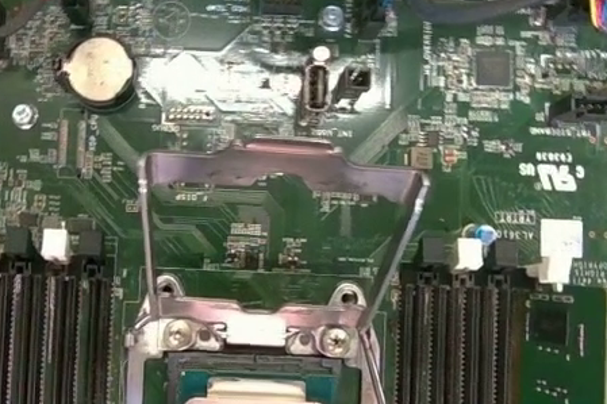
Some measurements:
Q1. Set the gripper width for the round coin cell battery at pixel <96, 72>: how wide is it?
A1. 2.1 centimeters

